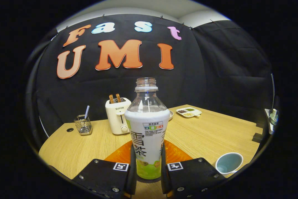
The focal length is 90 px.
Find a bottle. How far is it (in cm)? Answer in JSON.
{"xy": [147, 130], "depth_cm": 8.7}
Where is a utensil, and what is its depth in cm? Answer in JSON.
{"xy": [87, 112], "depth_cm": 38.8}
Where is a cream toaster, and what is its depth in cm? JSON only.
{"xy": [117, 117], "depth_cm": 34.0}
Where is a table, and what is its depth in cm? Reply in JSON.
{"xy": [212, 130], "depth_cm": 33.0}
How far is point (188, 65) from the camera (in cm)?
83.1
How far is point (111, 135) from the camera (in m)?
0.361
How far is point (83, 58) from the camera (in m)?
0.436
